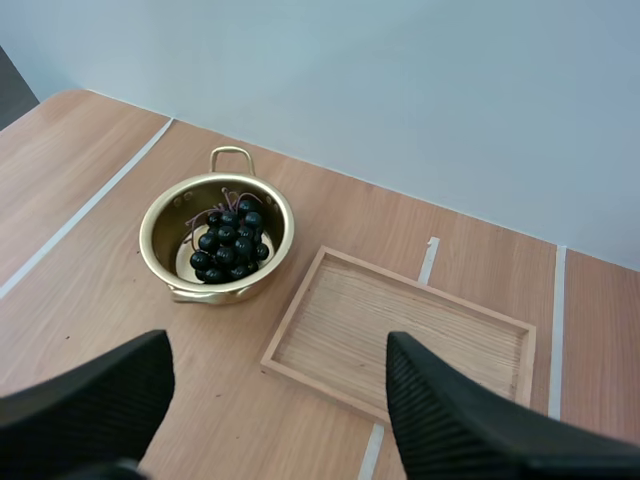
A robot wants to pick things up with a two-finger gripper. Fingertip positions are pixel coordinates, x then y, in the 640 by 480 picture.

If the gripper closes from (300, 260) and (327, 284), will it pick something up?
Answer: No

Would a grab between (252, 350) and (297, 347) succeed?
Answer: Yes

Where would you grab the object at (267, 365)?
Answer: [[374, 434], [385, 402]]

